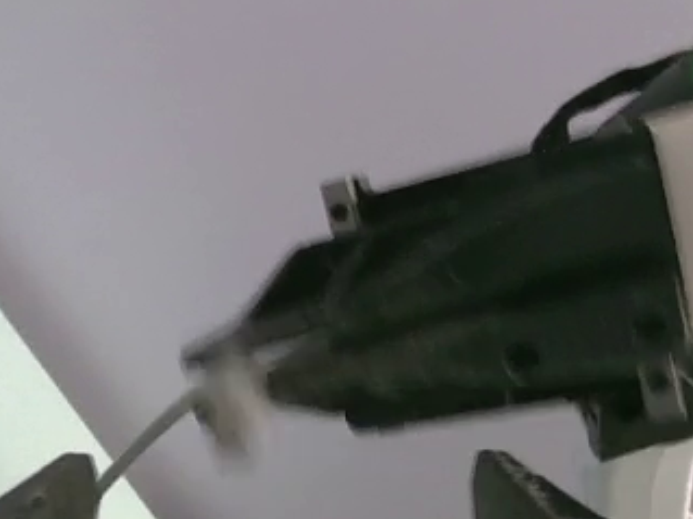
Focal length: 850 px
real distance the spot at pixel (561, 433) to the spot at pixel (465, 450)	10 centimetres
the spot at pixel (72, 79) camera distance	82 centimetres
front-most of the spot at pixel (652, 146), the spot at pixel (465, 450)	the spot at pixel (652, 146)
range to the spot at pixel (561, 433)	89 centimetres
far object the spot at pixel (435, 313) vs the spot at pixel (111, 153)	the spot at pixel (111, 153)
